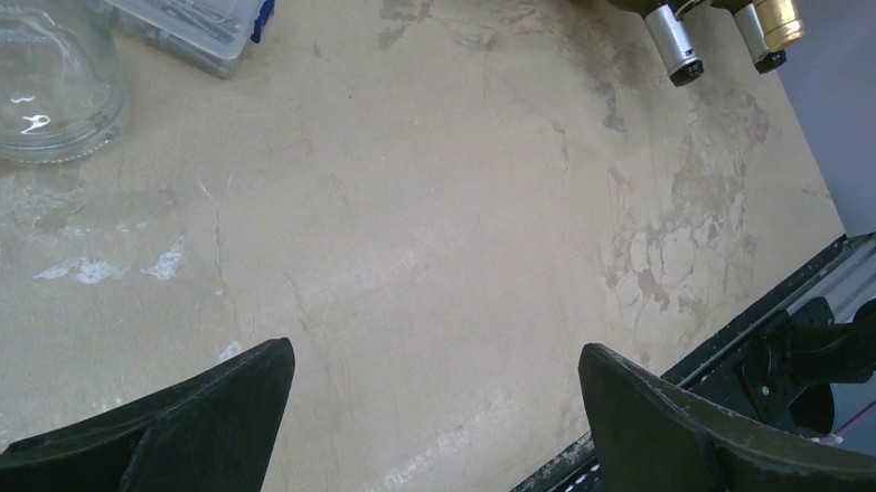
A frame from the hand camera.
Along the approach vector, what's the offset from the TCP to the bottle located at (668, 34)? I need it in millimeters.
361 mm.
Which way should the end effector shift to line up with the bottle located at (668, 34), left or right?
Right.
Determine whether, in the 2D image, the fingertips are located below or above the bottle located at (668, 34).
Below.
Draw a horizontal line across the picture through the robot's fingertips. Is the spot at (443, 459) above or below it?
Below.
